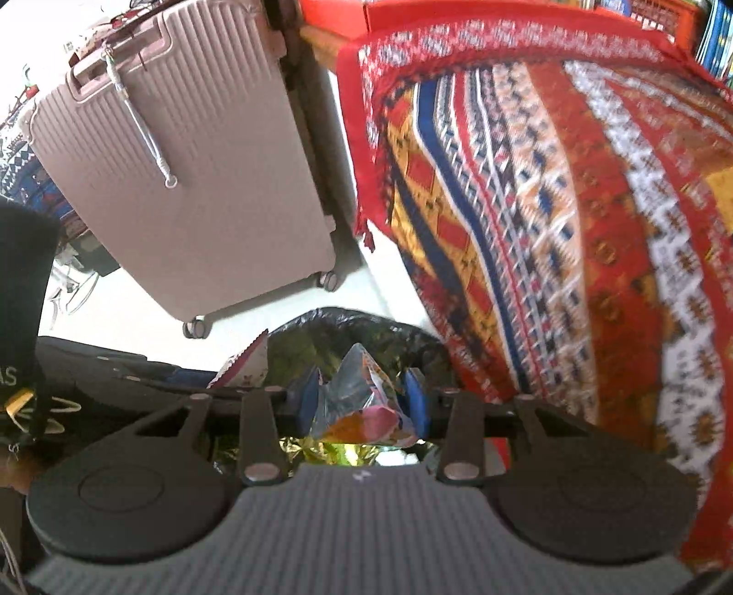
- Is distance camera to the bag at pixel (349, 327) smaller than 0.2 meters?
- nope
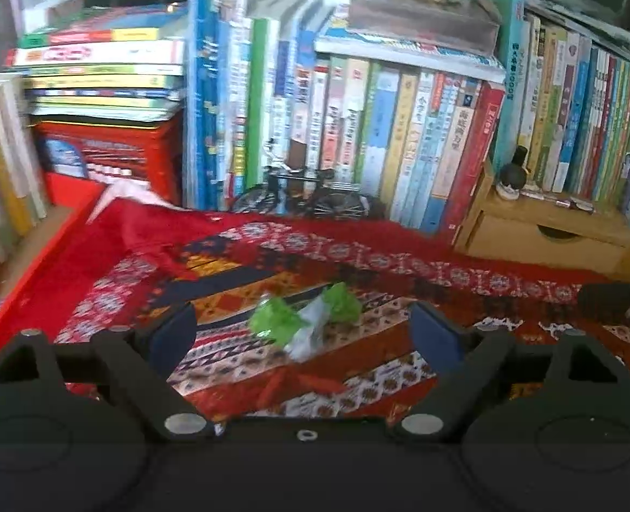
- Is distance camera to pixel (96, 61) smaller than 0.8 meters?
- yep
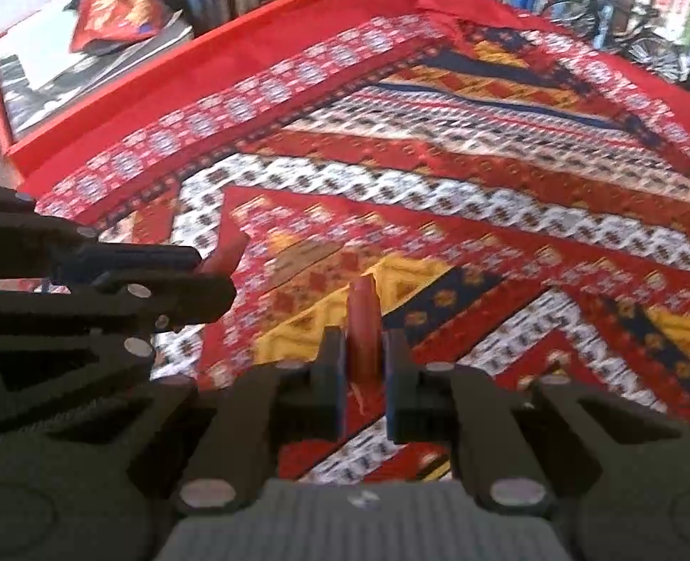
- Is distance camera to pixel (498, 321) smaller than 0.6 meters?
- yep
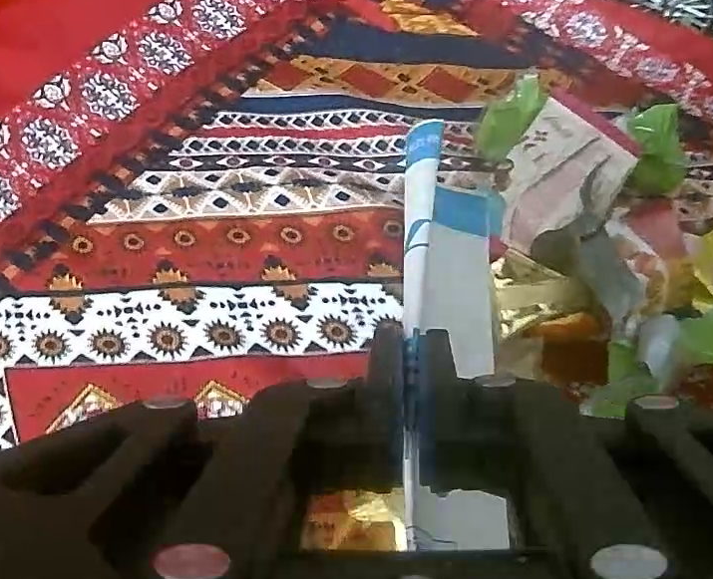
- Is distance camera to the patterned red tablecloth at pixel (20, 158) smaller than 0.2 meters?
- nope
